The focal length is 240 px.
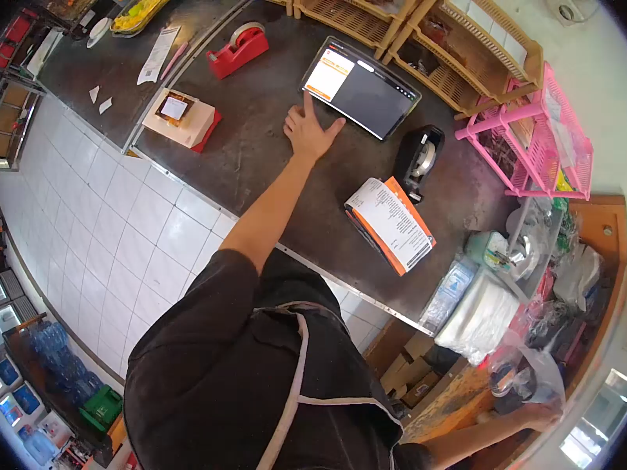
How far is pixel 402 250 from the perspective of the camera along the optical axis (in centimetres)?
45.8

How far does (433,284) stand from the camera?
2.042ft

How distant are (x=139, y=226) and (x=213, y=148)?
118.5cm

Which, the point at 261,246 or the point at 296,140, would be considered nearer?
the point at 261,246

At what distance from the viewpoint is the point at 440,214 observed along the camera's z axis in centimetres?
60.4

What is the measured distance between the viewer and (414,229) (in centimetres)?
45.4

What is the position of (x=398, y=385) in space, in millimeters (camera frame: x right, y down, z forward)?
(544, 961, 1242)

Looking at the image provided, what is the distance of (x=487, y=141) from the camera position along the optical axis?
561 millimetres

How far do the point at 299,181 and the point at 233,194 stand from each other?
0.193 metres

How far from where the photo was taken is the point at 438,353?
3.878ft

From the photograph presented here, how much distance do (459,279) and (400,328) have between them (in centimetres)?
91.6

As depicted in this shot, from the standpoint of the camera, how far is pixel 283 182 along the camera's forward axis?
16.54 inches

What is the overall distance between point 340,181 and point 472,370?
36.29 inches

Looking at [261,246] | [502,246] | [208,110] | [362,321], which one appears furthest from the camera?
[362,321]

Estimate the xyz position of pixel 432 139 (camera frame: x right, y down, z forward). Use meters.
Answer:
(0.276, -0.222, 0.478)

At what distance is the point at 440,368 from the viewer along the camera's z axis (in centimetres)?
114.5

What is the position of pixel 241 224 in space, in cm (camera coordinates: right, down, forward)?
(-10.3, -1.5, 33.5)

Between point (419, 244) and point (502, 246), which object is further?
point (502, 246)

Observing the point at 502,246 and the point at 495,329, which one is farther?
the point at 495,329

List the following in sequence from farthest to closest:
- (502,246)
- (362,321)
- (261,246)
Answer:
(362,321), (502,246), (261,246)

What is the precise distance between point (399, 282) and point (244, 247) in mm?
446

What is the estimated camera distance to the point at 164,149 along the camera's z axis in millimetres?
513

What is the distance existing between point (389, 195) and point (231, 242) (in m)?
0.303
